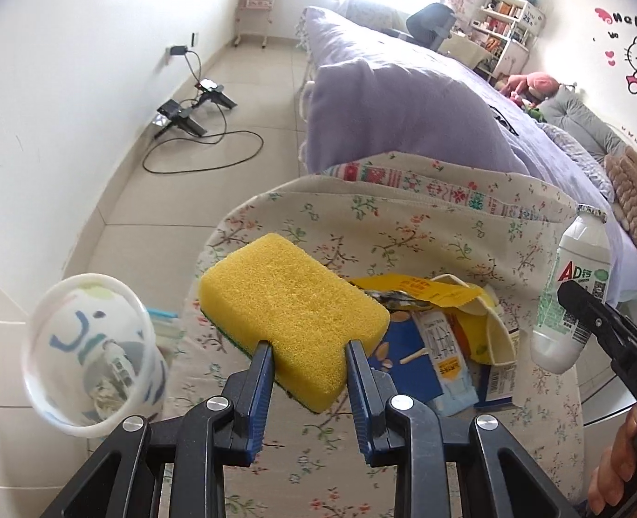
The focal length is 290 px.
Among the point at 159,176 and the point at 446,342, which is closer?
the point at 446,342

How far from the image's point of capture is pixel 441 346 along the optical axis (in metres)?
0.257

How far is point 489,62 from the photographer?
2072mm

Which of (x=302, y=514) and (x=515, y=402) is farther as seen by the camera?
(x=515, y=402)

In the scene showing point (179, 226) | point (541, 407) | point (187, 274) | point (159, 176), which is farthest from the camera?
point (159, 176)

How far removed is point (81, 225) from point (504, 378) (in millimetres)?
882

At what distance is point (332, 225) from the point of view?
0.331 meters

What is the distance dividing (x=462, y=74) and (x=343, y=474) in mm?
1414

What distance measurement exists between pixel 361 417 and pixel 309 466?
181 millimetres

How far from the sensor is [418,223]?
0.987 ft

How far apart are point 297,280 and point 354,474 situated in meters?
0.199

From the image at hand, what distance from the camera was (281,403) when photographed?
22.7cm

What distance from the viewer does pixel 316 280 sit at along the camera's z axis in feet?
0.424

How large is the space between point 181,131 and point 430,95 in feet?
3.433

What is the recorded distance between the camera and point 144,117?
0.815 meters

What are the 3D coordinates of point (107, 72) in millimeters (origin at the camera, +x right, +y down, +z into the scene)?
(-566, -524, 492)

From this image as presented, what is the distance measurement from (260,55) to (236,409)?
255.7cm

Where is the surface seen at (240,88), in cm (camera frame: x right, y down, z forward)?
(-42.7, -95.6, 135.3)

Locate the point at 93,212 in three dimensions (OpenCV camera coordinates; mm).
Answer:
(-599, -134, 585)

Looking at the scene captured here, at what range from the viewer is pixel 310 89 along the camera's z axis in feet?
0.993

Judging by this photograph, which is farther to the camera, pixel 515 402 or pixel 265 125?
pixel 265 125

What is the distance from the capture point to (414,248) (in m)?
0.328

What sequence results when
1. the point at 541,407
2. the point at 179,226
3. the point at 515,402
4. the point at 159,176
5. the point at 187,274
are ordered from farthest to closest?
the point at 159,176
the point at 179,226
the point at 187,274
the point at 541,407
the point at 515,402
